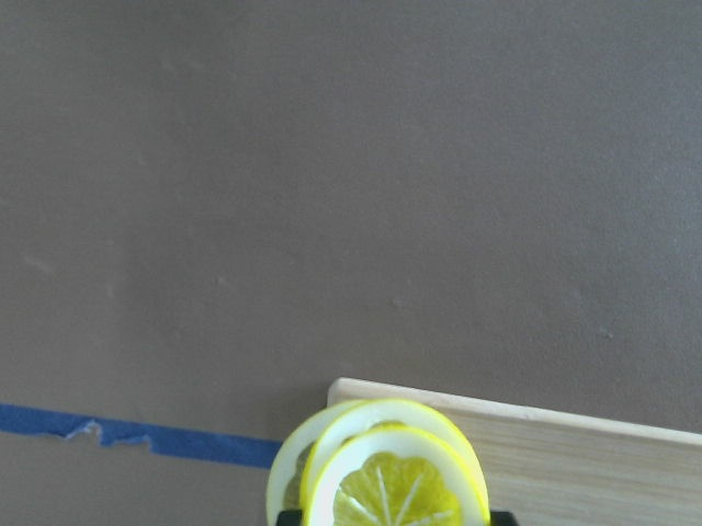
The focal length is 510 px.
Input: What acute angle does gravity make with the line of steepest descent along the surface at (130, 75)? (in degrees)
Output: Around 90 degrees
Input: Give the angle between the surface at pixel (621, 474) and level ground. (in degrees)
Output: Around 1 degree
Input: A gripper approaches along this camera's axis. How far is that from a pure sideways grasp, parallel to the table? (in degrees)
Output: Around 83 degrees
